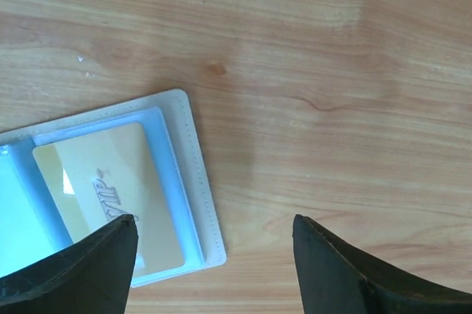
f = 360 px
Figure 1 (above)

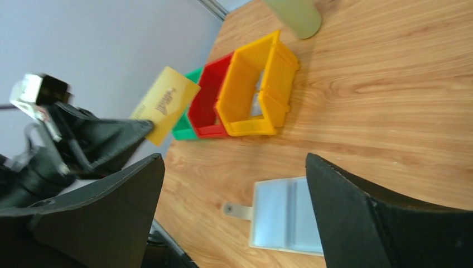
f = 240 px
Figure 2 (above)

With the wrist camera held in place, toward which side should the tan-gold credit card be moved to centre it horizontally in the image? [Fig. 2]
right
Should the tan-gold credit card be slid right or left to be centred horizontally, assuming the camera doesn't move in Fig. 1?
right
